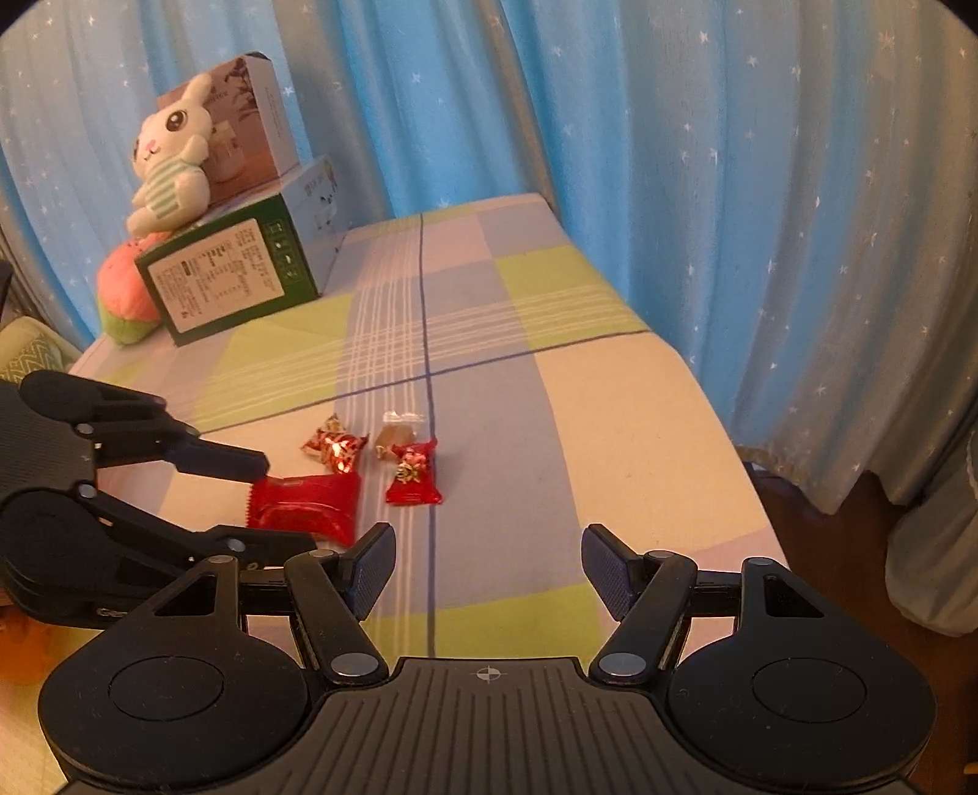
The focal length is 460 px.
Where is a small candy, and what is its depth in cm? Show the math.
Pixel: (412, 487)
Opposite edges: (409, 444), (414, 505)
Apparent span = sqrt((414 - 409)**2 + (505 - 444)**2) = 61 px
Real span ~ 3.3 cm
Depth = focal length * real span / apparent span = 460 * 3.3 / 61 = 24.9 cm
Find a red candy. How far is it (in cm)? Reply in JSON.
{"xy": [317, 503], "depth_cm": 22.7}
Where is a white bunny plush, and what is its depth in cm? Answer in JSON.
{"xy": [171, 147], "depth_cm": 34.2}
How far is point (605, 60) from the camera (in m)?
0.489
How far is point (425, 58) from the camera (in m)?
0.539
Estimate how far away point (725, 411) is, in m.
0.932
